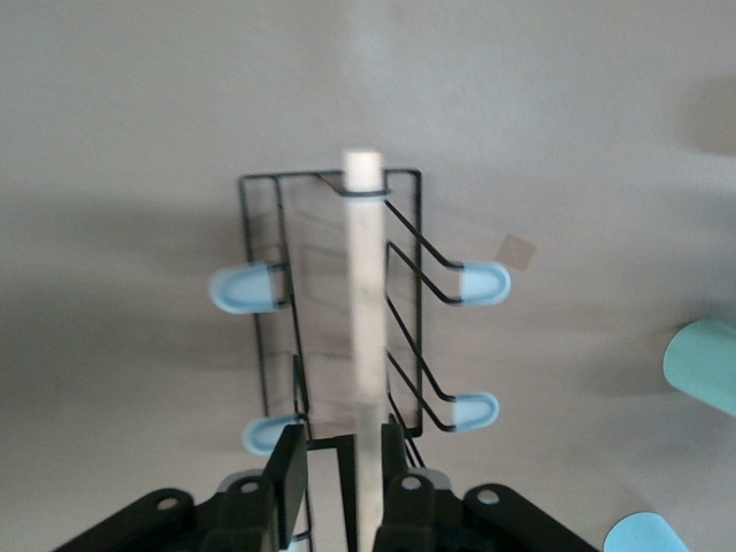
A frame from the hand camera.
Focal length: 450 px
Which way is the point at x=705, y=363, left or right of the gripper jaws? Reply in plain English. Right!
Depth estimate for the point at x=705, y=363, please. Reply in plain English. That's 0.388 meters.
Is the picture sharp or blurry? Somewhat blurry
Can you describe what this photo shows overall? A black wire rack with light blue tips on its prongs stands on a plain greyish surface, with a pale upright post in the middle. Black gripper fingers reach in from the bottom edge around the post. Two blue-green objects are partly visible at the right side.
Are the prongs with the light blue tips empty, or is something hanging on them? Empty
